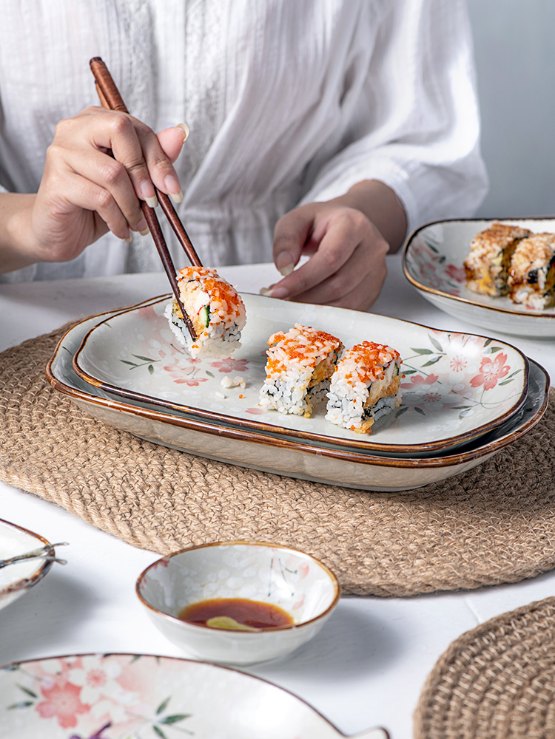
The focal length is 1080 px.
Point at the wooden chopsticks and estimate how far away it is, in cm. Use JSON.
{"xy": [164, 200], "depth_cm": 66.3}
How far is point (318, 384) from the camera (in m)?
0.576
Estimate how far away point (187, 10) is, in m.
0.884
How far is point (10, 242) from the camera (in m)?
0.783
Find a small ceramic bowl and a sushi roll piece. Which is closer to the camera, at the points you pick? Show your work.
Small ceramic bowl: at (238, 581), depth ≈ 45.8 cm
Sushi roll piece: at (299, 369), depth ≈ 56.2 cm
Comparison: 45.8 < 56.2
Closer to the camera: small ceramic bowl
